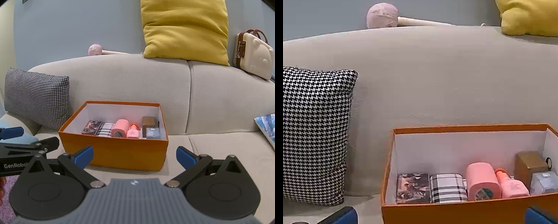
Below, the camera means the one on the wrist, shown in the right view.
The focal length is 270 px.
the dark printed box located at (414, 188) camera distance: 44.0 centimeters
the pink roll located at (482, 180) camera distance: 39.8 centimeters
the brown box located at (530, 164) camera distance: 43.0 centimeters
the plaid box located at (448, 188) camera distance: 43.9 centimeters
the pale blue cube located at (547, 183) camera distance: 39.6 centimeters
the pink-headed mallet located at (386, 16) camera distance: 58.6 centimeters
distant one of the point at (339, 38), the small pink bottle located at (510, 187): the point at (339, 38)
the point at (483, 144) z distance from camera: 46.6 centimeters
